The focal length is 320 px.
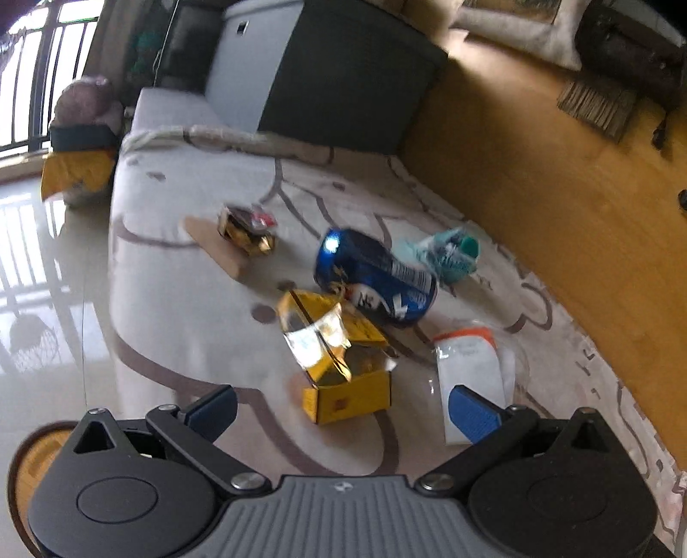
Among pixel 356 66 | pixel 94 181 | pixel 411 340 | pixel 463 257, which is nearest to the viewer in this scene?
pixel 411 340

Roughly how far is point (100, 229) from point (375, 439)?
1.325m

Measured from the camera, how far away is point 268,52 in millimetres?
454

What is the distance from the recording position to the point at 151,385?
0.165m

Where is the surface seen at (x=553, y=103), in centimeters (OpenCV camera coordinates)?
(38.8, -38.9, 40.1)

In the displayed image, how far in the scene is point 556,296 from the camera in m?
0.490

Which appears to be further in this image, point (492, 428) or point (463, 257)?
point (463, 257)

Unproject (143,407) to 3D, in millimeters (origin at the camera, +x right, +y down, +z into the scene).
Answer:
(-116, 55, 155)

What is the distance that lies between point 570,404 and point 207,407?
1.311 ft

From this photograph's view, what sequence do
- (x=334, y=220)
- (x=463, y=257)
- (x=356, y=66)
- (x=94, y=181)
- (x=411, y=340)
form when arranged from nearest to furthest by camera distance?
1. (x=411, y=340)
2. (x=463, y=257)
3. (x=334, y=220)
4. (x=356, y=66)
5. (x=94, y=181)

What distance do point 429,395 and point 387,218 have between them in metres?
0.320

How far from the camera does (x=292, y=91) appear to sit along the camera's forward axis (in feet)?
1.570

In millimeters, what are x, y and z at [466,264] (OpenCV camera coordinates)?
(147, -58, 359)

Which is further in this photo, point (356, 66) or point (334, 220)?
point (356, 66)

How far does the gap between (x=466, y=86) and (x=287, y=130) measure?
1.318 ft

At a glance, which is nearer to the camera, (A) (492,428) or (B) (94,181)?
(A) (492,428)

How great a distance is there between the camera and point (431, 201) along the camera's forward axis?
624 millimetres

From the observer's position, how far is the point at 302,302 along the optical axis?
0.224m

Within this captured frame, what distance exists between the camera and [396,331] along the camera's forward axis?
0.291 meters

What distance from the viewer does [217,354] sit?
0.658 ft

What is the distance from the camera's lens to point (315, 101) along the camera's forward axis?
51.4 centimetres

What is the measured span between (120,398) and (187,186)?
0.925 ft

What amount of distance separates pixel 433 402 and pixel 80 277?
1119mm
